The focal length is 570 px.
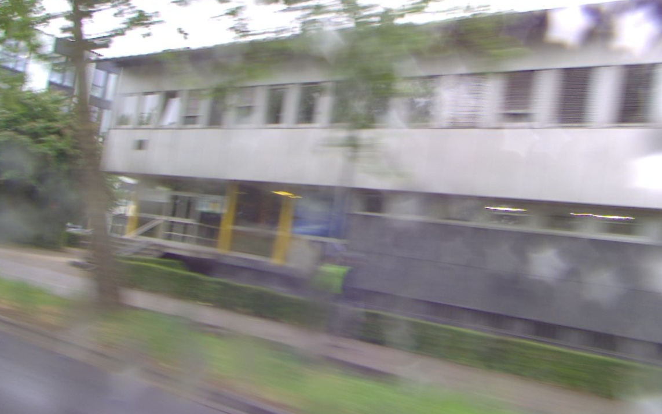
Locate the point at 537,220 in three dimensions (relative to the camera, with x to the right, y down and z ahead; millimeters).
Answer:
(5644, 357, 15271)

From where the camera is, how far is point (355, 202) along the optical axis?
18.9 m

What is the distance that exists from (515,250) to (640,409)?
23.9ft

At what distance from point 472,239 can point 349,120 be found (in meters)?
9.40

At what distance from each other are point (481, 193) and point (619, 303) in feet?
14.8

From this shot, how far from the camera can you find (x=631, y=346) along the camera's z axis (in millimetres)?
13330

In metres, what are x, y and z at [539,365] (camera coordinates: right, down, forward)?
(3.72, 2.71, 9.75)

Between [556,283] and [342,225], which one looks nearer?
[556,283]

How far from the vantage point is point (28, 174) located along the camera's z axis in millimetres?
29171

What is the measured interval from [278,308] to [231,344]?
5.23 m

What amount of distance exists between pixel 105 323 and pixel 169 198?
17.3 metres

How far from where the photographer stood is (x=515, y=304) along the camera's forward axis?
1512cm

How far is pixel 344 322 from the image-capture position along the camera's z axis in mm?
10747

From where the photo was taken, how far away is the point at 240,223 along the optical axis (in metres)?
24.1

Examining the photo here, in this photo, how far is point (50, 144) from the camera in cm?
2979

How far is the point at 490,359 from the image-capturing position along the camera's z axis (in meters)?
10.4

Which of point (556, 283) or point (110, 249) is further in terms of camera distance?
point (556, 283)

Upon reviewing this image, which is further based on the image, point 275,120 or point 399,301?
point 275,120

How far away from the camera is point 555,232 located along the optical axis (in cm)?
1494

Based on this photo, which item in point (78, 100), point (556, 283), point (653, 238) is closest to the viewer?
point (78, 100)

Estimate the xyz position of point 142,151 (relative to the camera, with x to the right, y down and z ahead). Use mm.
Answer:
(-8018, -2228, 25439)

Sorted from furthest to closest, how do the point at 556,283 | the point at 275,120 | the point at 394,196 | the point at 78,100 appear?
the point at 275,120
the point at 394,196
the point at 556,283
the point at 78,100

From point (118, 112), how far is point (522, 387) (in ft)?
75.5
